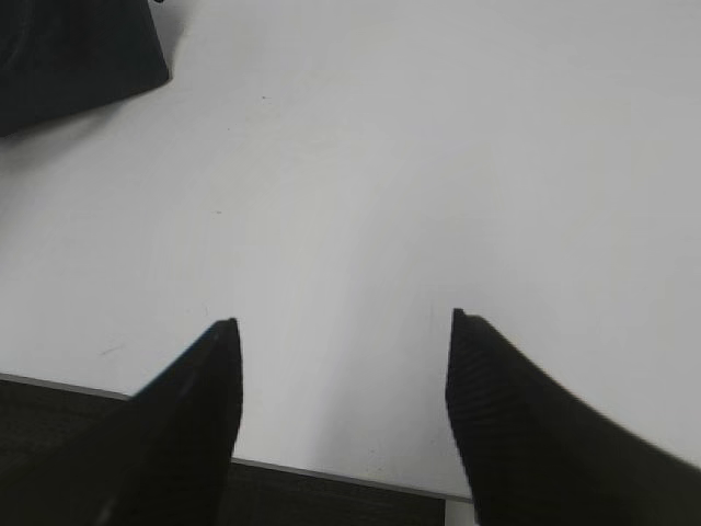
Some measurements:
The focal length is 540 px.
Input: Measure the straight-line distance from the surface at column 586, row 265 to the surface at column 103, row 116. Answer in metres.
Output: roughly 0.406 metres
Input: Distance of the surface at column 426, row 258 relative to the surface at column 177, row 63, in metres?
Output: roughly 0.297 metres
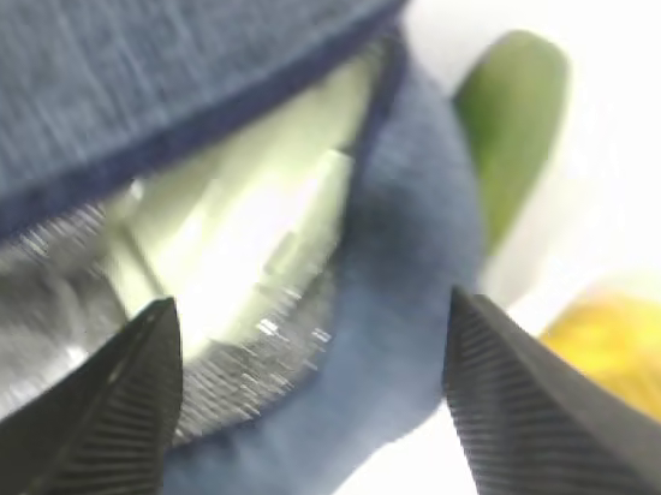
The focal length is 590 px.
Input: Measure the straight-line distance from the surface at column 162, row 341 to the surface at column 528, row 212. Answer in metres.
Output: roughly 0.185 metres
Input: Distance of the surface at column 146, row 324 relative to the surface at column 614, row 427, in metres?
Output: roughly 0.073 metres
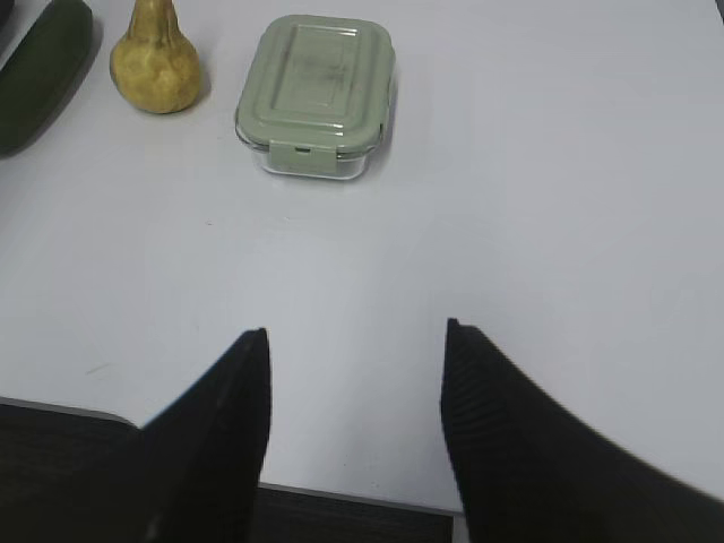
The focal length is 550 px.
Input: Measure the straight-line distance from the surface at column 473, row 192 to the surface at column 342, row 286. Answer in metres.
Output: roughly 0.132 metres
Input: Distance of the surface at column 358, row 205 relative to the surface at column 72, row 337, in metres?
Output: roughly 0.211 metres
